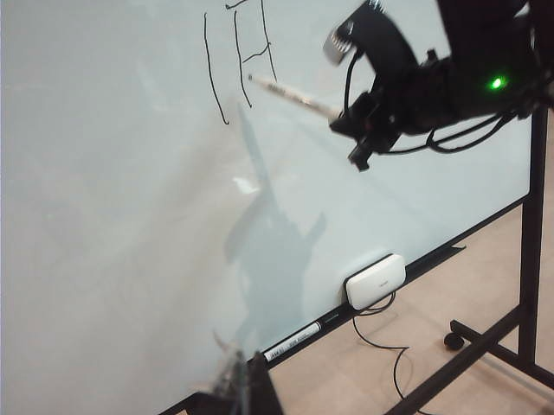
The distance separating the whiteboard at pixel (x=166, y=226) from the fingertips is 44.2 centimetres.
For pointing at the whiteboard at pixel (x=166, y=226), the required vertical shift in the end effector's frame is down.
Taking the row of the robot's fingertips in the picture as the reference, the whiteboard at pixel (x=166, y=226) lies above it.
